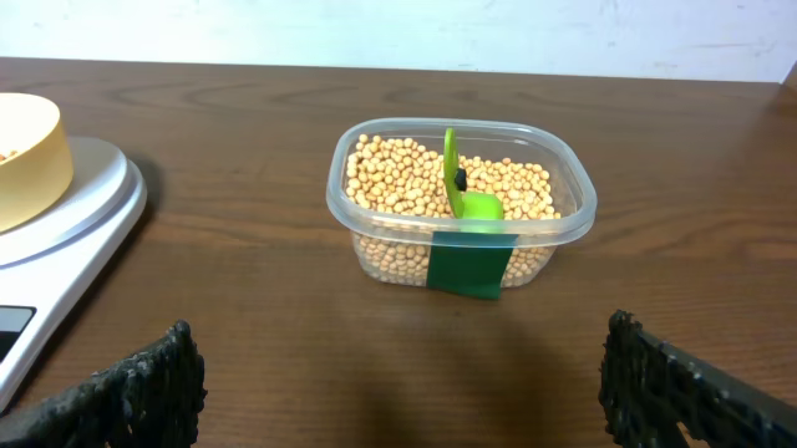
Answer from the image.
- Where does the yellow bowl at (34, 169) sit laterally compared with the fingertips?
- Roughly 21 cm to the left for the yellow bowl at (34, 169).
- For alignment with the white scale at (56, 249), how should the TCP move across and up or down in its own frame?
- The alignment correction needed for the white scale at (56, 249) in gripper coordinates is 22 cm to the left and 5 cm down.
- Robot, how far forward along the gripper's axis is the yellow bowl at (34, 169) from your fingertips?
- 15 cm or so.
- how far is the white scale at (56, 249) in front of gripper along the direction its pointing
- Approximately 15 cm.
